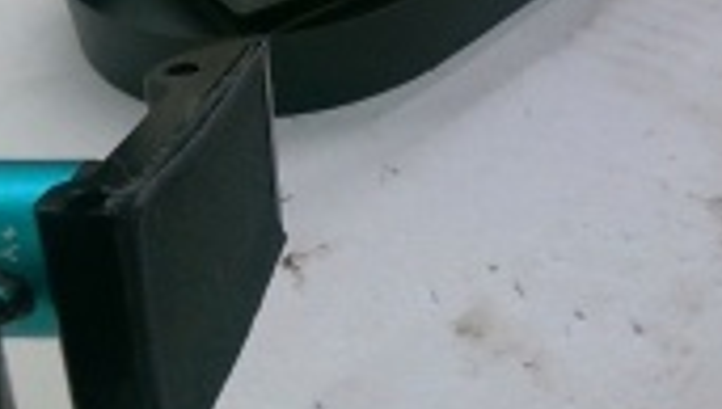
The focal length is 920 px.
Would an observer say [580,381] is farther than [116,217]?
Yes

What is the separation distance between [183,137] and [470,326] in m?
0.146

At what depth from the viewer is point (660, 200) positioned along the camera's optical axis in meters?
0.242

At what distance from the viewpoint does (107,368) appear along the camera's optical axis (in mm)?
80

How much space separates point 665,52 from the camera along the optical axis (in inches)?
11.32

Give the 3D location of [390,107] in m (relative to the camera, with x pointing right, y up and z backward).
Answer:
(0.010, 0.030, -0.284)

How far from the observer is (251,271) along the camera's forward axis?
10.0 cm

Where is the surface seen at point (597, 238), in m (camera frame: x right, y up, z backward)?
(0.062, -0.009, -0.235)

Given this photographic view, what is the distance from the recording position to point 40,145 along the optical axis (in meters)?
0.291

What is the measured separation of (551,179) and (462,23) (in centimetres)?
6.9

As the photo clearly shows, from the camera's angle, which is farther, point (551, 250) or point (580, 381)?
point (551, 250)

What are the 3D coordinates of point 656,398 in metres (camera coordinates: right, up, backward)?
(0.065, -0.043, -0.201)

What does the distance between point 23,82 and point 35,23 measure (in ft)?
0.118

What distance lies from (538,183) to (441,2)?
6.9 centimetres

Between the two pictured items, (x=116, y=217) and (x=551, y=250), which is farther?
(x=551, y=250)

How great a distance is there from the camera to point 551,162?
258mm

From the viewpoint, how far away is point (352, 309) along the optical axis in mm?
230

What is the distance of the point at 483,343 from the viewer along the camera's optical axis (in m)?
0.217

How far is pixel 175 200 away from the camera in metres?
0.082

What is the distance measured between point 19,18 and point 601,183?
8.70 inches

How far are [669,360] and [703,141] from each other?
0.255 feet

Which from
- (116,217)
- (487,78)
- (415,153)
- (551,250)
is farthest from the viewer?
(487,78)

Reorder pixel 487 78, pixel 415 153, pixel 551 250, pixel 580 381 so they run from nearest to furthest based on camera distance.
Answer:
pixel 580 381 → pixel 551 250 → pixel 415 153 → pixel 487 78
